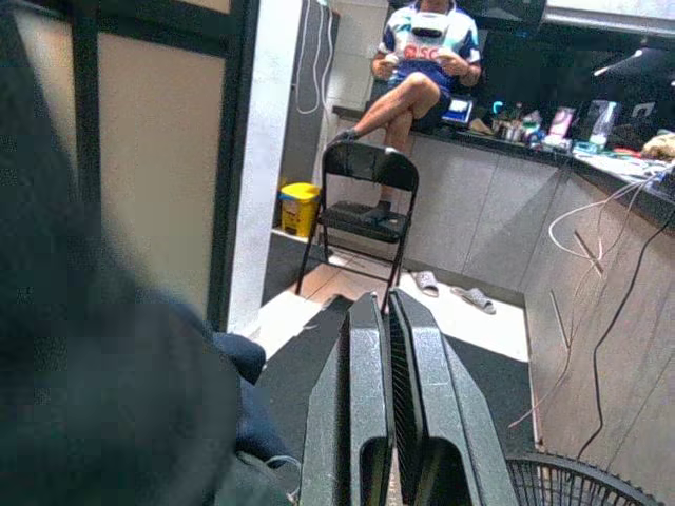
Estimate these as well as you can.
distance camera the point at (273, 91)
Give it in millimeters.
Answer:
Approx. 1079 millimeters.
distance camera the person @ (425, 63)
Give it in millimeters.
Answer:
Approx. 1784 millimeters.
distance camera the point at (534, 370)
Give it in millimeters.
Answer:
Approx. 1431 millimeters.
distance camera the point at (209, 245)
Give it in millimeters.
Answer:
Approx. 1072 millimeters.
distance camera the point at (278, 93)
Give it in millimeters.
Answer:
Approx. 1100 millimeters.
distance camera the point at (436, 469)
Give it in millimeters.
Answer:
Approx. 70 millimeters.
